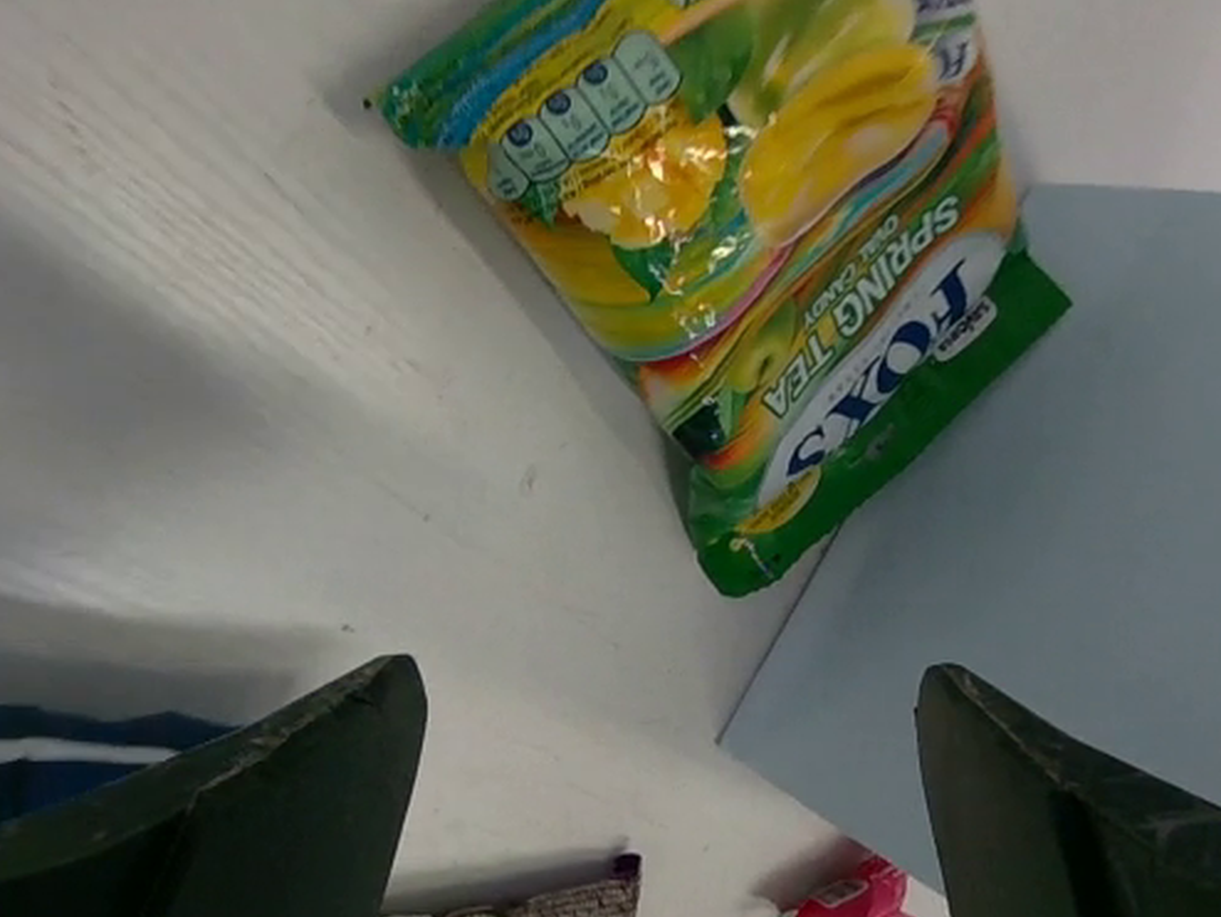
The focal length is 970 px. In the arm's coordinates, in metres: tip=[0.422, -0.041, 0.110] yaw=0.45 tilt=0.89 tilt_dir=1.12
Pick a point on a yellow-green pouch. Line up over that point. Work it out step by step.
Yellow-green pouch: pixel (757, 216)
Going straight down, the gripper lands at: (400, 545)
Gap right in the image: about 0.059 m
Gap up in the image: about 0.066 m
Image right, in the arm's axes = (cos(yaw), sin(yaw)) = (cos(0.45), sin(0.45)) = (0.900, 0.435)
Image up, in the arm's axes = (-sin(yaw), cos(yaw)) = (-0.435, 0.900)
Move = gap right * image right + gap up * image up = 0.059 * (0.900, 0.435) + 0.066 * (-0.435, 0.900) = (0.024, 0.085) m
New position = tip + move = (0.422, -0.041) + (0.024, 0.085) = (0.446, 0.044) m
Length of the move = sqrt(0.024^2 + 0.085^2) = 0.088 m
Lined up before the move (within 0.02 m)? 0.088 >= 0.02, so no
